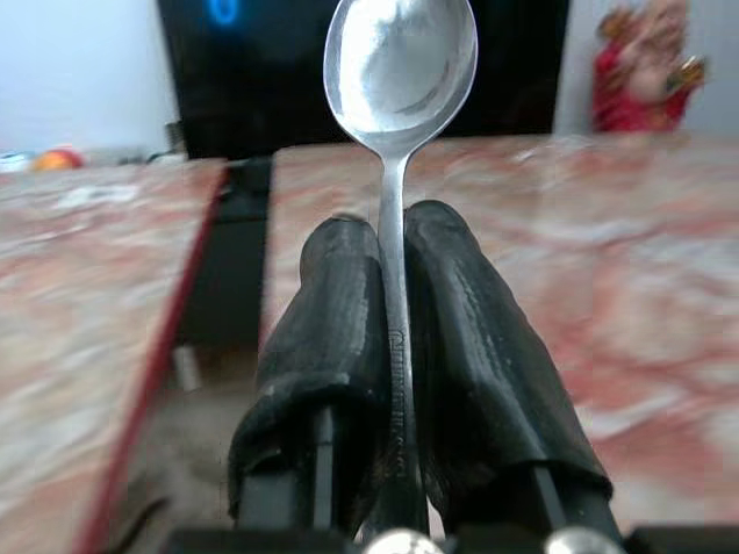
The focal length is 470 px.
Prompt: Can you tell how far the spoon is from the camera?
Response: 12.2 cm

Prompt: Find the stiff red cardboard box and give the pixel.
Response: no stiff red cardboard box in view

